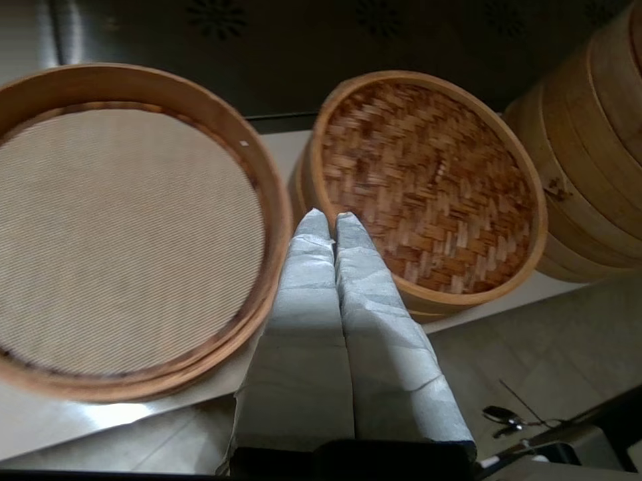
Answer this for the image: the point at <334, 75> closer to the camera than the open steamer at <118, 74>? Reply YES or NO.
Answer:
NO.
What's the distance to the point at <388, 133> from the camera position? Report lengths in inches.
Answer:
Approx. 17.9 inches.
Relative to the camera, is the point at <163, 133> nearer than the point at <21, 361>? Reply YES or NO.
Answer:
NO.
Please estimate how far the point at <21, 361> lies from the open steamer at <118, 74>. Report lengths in inches.
Answer:
Approx. 9.4 inches.
does the point at <53, 343> sit closer to the lens than the point at <149, 42> does
Reply YES or NO.
Answer:
YES.
Depth reading at the point at <366, 44>? Report lengths in inches.
Answer:
Approx. 25.1 inches.
